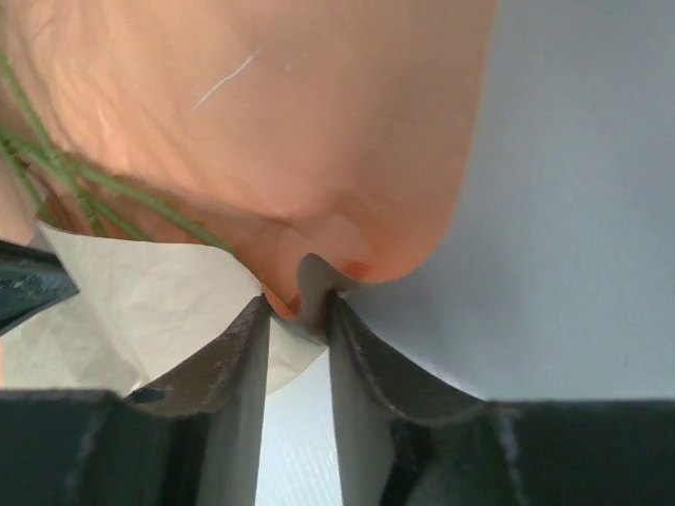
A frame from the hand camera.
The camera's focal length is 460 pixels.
How far away from the viewer does point column 83, row 332 sit? Reply in plain English.
233 millimeters or so.
Estimate, in the real 3D scene, the distance from point column 15, row 117 to point column 570, row 226. Reply in plain English.
Somewhere around 268 millimeters.
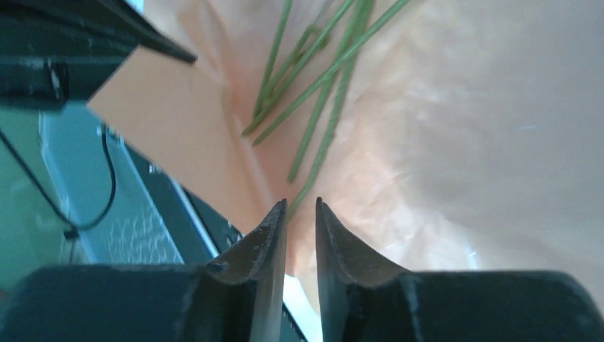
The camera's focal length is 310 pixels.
How far away from the viewer does point column 305, row 229 sit? Reply in plain English.
245 millimeters or so.
Estimate, in the real 3D scene, the distance from point column 305, row 229 to point column 347, row 263. Reply in plain English.
Somewhere around 171 millimeters.
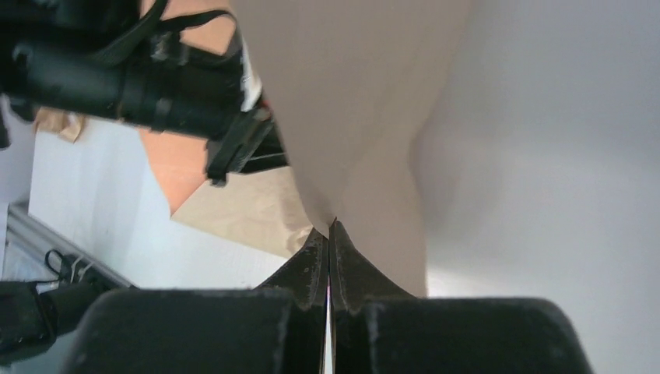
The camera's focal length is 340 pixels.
How far away from the viewer does point column 63, row 327 sit? Reply in plain English.
419 millimeters or so.
Estimate, in the real 3D scene, the distance from point column 63, row 327 to point column 409, row 77. Reply in plain English.
Somewhere around 504 millimeters.
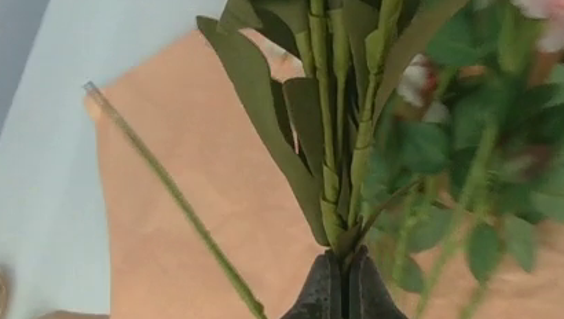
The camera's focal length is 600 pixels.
How far away from the viewer does point column 212, row 69 sit? Reply in plain English.
510 millimeters or so.
Estimate, in the real 3D scene, the distance from point column 212, row 69 to point column 46, row 217. Reply in plain English.
Somewhere around 212 millimeters.
